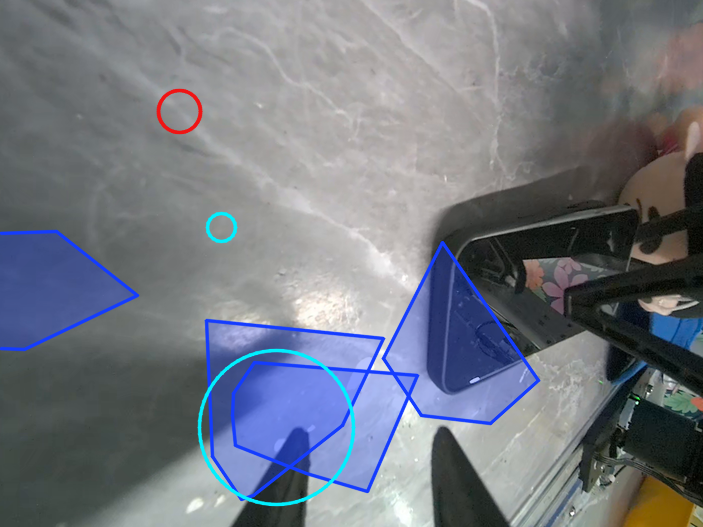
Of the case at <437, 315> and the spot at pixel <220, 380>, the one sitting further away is the case at <437, 315>.
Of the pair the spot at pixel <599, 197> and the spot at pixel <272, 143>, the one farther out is the spot at pixel <599, 197>.
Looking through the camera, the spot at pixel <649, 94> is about 10 inches away.
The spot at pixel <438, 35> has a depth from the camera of 5 inches.
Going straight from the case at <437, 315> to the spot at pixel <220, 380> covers 4 inches.
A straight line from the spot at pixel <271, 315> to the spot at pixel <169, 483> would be 2 inches long.
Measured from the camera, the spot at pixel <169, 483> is 4 inches away.
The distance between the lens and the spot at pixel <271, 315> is 4 inches.
